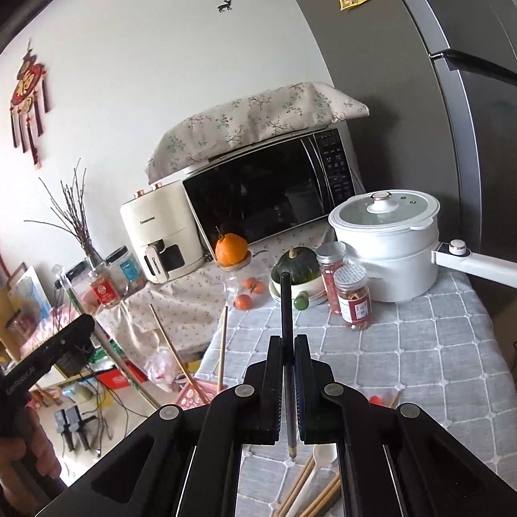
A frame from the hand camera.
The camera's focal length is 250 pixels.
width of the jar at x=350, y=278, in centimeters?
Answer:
5.5 centimeters.
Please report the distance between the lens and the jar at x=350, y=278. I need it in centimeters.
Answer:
39.8 centimeters.
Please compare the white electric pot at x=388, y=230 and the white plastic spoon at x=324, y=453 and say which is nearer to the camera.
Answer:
The white plastic spoon.
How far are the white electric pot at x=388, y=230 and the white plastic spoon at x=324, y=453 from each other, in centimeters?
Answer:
34.8 centimeters.
